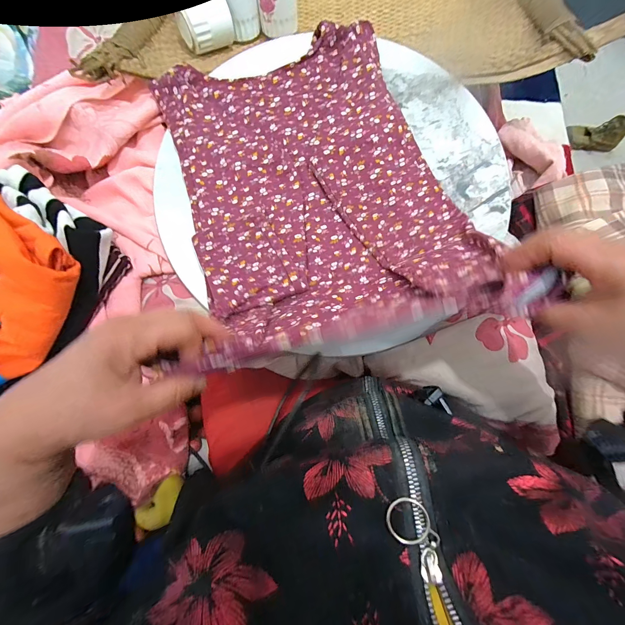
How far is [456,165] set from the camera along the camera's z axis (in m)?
0.402

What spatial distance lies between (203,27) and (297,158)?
0.269 meters

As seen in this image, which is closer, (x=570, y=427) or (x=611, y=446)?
(x=611, y=446)

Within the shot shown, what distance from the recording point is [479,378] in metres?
0.317

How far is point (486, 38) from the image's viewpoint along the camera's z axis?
1.517 ft

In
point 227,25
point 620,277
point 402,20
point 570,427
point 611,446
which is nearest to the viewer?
point 620,277

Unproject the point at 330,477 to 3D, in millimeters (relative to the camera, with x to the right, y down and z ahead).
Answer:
(11, 101, 174)

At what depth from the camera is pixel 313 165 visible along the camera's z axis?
38.5 centimetres

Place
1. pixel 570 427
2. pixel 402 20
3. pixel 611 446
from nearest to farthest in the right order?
pixel 611 446 → pixel 570 427 → pixel 402 20

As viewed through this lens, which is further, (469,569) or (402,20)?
(402,20)

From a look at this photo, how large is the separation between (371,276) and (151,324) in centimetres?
23.9

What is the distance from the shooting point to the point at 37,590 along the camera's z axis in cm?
17.0

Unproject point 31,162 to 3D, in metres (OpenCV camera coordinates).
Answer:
(-0.366, -0.195, 0.367)

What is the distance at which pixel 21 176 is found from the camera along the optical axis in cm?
34.2

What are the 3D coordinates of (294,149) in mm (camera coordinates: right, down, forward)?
(-26, -230, 399)

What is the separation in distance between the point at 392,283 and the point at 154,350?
242mm

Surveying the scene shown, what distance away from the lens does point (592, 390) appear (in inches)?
12.83

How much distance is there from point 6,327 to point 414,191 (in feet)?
1.621

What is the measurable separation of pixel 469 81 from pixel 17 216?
612mm

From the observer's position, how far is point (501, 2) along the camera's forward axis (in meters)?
0.475

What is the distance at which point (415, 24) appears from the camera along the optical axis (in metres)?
0.499

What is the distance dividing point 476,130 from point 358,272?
0.963 ft

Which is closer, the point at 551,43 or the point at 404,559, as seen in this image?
the point at 404,559
